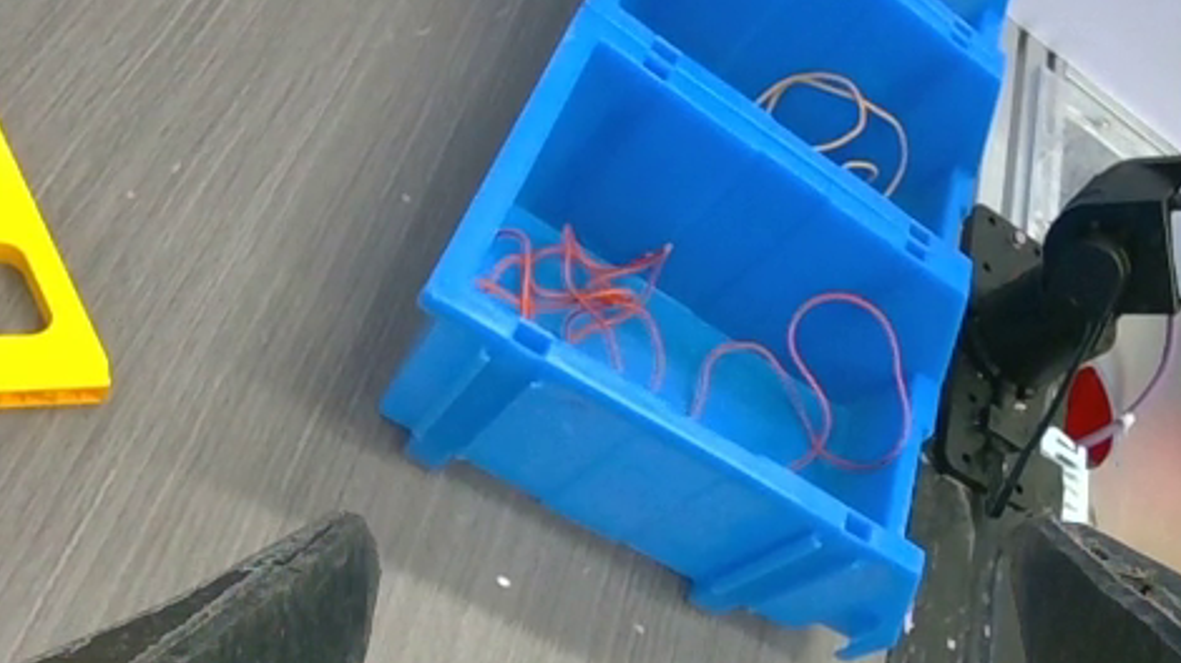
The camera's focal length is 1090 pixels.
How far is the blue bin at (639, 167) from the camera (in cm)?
45.4
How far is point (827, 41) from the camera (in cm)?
57.5
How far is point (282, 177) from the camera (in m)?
0.447
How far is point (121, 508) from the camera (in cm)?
36.8
